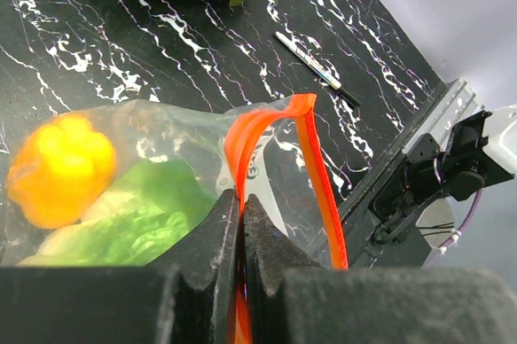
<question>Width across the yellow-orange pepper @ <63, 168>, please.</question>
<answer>3.1 in</answer>
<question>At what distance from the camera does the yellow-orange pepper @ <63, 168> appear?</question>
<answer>10.6 in</answer>
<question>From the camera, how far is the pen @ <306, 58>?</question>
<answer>21.7 in</answer>
